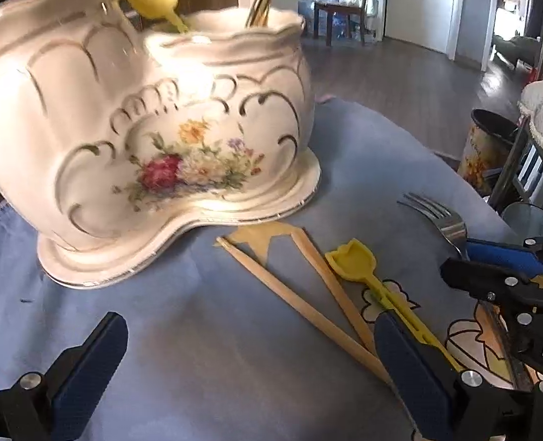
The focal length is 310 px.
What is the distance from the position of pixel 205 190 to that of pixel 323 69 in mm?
2126

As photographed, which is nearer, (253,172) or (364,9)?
(253,172)

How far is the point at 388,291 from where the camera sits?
0.15 meters

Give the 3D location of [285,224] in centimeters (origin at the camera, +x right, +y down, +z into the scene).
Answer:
(0.9, 0.2, 19.3)

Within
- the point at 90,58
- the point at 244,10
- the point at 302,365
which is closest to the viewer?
the point at 90,58

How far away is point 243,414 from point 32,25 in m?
0.17

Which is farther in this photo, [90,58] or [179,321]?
[179,321]

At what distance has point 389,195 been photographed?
21.0cm

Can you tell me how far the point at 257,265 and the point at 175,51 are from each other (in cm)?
11.4

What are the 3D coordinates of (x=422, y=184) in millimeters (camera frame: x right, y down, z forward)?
(118, -29, 221)

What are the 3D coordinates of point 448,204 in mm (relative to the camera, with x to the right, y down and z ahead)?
(132, -13, 204)

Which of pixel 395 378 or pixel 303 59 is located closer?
pixel 395 378

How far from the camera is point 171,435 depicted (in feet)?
0.34

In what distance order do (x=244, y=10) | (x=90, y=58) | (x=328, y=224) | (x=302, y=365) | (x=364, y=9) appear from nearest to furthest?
(x=90, y=58) < (x=302, y=365) < (x=244, y=10) < (x=328, y=224) < (x=364, y=9)

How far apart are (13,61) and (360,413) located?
19.1 centimetres

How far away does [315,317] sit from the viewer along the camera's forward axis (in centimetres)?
14.3

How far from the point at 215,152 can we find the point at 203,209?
46 millimetres

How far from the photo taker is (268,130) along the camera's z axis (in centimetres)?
13.2

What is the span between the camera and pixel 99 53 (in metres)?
0.09

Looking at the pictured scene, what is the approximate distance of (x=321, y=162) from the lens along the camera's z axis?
0.779ft

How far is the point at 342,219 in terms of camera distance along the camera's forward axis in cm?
19.5

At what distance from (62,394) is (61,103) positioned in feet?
0.30

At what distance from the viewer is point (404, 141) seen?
0.26 m
